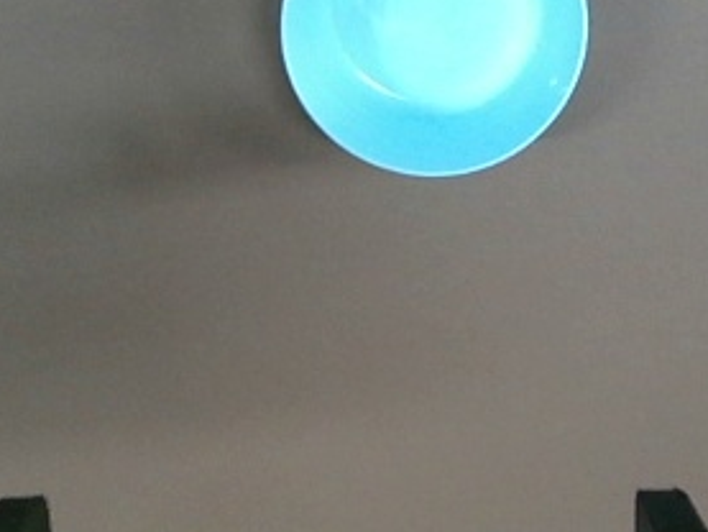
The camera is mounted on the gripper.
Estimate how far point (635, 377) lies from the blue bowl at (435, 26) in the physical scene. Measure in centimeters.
The distance is about 20.7 centimeters.
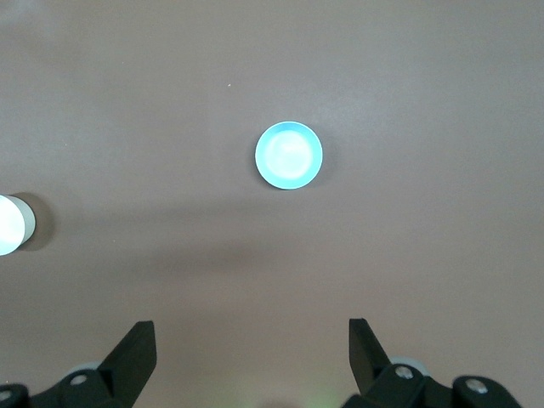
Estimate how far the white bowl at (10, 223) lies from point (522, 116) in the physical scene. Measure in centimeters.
The distance is about 97.7 centimeters.
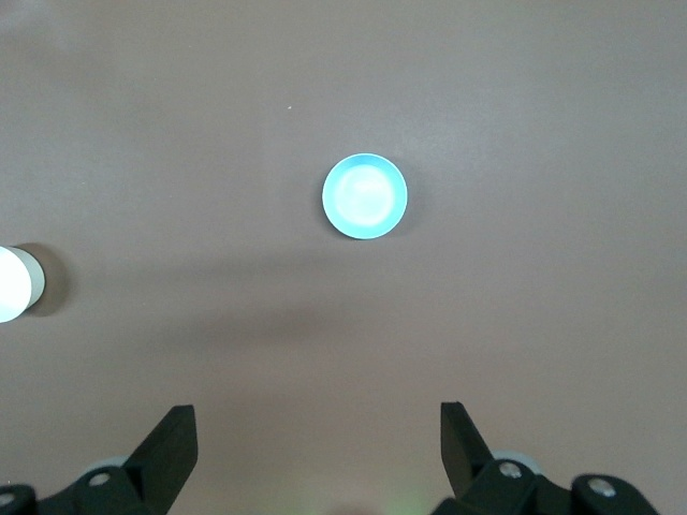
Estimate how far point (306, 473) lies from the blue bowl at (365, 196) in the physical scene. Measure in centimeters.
The distance is about 48.0 centimeters.
